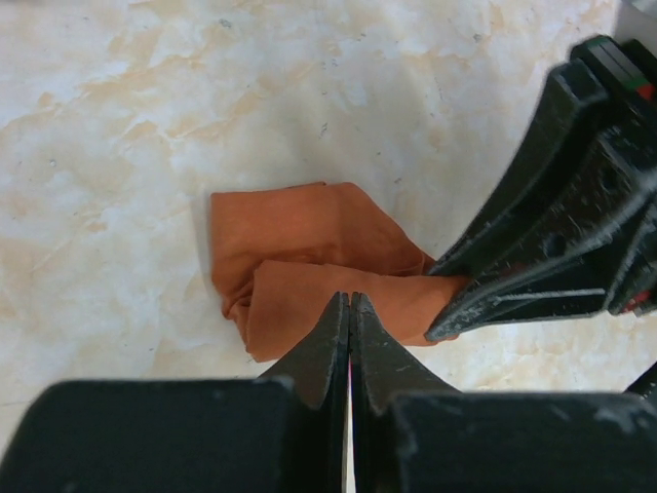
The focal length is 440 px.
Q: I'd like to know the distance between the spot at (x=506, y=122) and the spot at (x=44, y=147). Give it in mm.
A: 258 mm
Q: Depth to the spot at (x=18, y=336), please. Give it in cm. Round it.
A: I'd say 17 cm.
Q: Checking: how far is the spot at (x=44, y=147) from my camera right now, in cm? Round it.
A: 18 cm or so.
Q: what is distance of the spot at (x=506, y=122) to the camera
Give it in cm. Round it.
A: I'd estimate 29 cm.
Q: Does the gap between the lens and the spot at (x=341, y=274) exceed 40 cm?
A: no
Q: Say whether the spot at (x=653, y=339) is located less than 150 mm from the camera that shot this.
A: no
